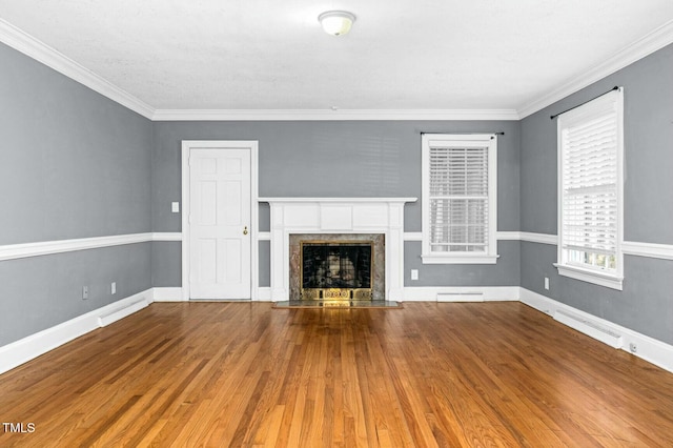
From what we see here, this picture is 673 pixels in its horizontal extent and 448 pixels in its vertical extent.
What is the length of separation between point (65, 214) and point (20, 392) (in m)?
1.74

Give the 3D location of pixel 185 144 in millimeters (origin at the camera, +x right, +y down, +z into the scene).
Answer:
(-2134, -1123, 5582)

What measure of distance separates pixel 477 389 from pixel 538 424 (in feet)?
1.57

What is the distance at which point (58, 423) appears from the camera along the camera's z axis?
227 centimetres

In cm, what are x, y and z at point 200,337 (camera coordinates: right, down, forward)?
(-135, 112, 392)

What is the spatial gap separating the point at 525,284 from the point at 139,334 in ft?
15.9

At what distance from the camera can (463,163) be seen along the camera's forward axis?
5.62m

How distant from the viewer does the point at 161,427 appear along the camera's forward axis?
2.23 m

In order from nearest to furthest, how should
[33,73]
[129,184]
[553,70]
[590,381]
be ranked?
[590,381]
[33,73]
[553,70]
[129,184]

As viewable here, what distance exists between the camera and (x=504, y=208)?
5621 millimetres

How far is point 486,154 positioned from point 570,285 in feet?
6.98

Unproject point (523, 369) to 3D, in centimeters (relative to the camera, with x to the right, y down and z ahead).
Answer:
(145, 113, 307)

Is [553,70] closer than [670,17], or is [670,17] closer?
[670,17]

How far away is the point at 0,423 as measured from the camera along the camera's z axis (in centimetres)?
227

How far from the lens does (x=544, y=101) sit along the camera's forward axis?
494cm

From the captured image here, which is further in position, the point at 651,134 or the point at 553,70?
the point at 553,70

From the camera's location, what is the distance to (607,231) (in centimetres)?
384

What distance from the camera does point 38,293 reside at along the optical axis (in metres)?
3.43

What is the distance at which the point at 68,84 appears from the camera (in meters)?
3.84

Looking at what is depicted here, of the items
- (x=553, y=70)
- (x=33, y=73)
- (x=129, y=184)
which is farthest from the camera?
(x=129, y=184)

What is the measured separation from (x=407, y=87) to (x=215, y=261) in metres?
3.46

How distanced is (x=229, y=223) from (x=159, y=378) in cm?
293

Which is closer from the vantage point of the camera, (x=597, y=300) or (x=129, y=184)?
(x=597, y=300)
